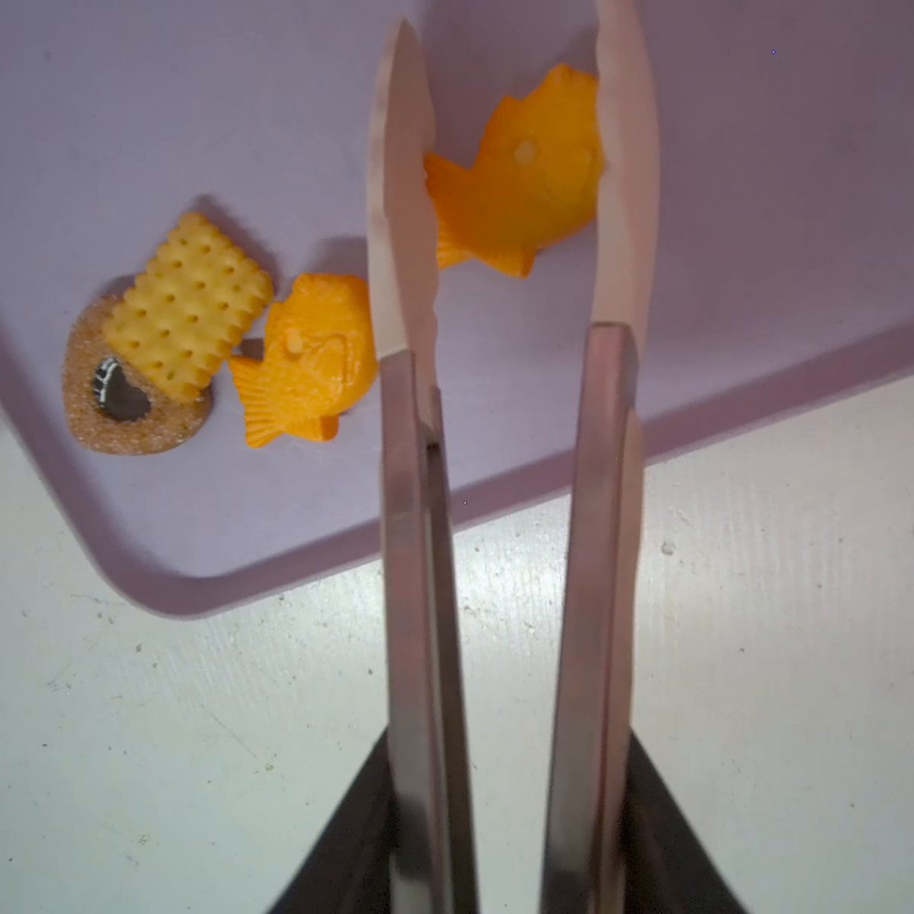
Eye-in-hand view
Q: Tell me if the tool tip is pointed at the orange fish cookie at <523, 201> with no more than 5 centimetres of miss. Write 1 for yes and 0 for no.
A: 0
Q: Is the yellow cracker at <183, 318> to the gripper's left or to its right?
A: Left.
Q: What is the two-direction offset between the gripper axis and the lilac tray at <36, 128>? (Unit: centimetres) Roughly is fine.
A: 16 centimetres to the left and 10 centimetres up.
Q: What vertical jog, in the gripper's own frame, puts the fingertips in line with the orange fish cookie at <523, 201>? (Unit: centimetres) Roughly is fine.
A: 8 centimetres up.
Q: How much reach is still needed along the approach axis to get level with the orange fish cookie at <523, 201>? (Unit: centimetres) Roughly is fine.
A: 10 centimetres.
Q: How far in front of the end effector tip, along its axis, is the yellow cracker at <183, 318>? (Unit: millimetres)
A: 102 millimetres.
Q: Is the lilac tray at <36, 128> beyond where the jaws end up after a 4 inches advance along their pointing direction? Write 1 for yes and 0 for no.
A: 1
